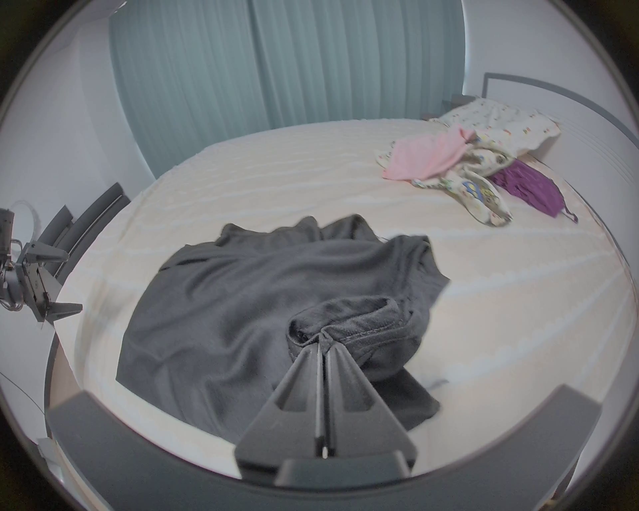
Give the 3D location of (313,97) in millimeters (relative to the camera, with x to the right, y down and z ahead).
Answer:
(-48, -1233, 1053)

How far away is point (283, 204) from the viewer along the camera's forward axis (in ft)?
0.894

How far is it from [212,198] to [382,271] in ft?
1.249

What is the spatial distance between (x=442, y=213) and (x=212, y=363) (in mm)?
313

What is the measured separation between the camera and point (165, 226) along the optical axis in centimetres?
29.9

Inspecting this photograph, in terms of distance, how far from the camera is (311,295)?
0.122m

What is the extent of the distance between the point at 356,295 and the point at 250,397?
10.1cm

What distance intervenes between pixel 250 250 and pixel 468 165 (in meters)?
0.346

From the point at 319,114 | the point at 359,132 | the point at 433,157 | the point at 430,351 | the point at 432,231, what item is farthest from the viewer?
the point at 319,114

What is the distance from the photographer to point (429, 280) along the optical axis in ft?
0.471

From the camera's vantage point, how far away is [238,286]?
13.2 cm

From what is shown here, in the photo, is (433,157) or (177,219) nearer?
(433,157)

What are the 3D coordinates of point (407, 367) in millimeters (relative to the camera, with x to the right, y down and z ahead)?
(66, 83, 107)

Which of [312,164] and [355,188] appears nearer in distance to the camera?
[355,188]

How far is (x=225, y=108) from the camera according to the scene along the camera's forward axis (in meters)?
1.106

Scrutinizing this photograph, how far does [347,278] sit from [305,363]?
7.6cm

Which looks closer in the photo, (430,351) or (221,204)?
(430,351)

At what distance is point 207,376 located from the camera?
0.303ft

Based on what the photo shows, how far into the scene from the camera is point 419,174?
255 millimetres

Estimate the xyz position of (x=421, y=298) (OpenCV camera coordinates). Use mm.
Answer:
(87, 36, 131)

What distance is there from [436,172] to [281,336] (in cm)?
32.1

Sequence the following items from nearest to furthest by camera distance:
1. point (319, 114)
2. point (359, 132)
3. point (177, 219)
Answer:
point (177, 219) < point (359, 132) < point (319, 114)

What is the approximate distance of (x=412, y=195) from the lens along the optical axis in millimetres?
246
